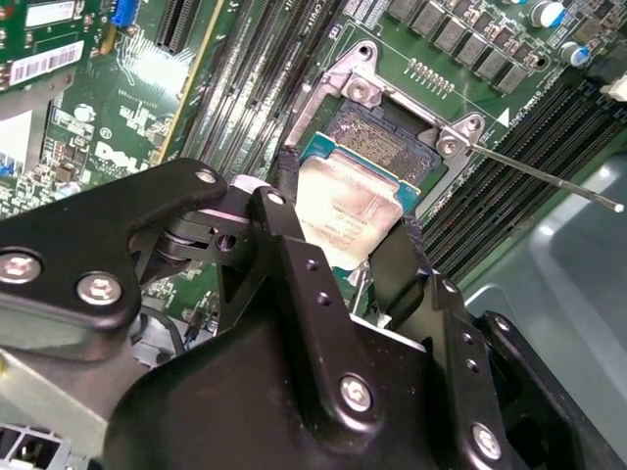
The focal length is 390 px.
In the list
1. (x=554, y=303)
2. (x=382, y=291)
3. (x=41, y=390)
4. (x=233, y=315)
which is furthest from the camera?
(x=554, y=303)

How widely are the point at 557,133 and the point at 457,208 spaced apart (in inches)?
2.04

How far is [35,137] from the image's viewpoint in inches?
6.84

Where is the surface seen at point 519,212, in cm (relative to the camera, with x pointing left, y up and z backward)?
(-10.0, 1.0, -18.7)

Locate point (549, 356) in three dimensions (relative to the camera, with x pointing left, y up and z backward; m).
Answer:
(-0.098, -0.051, -0.159)

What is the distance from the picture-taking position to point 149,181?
0.09 metres

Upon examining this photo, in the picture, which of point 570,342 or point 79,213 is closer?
point 79,213

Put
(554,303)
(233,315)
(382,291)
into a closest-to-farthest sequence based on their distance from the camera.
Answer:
(233,315), (382,291), (554,303)

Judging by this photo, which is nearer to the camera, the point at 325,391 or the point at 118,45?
the point at 325,391

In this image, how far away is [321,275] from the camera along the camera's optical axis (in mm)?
84

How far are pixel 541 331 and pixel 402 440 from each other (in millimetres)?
132

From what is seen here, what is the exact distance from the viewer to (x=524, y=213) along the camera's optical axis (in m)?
0.19

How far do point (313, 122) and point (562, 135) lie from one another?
0.354 feet

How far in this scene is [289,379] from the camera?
0.07m

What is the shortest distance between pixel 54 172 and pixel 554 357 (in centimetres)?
24.1

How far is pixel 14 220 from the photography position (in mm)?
64

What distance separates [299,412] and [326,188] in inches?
3.57

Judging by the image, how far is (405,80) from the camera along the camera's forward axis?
0.516 feet

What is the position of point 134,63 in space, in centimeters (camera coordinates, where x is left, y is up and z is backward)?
(7.3, 7.0, -15.8)

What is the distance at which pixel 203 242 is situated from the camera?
0.10 metres

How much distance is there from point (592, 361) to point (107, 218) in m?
0.17

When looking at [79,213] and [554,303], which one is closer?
[79,213]

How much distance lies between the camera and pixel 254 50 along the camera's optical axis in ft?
0.50
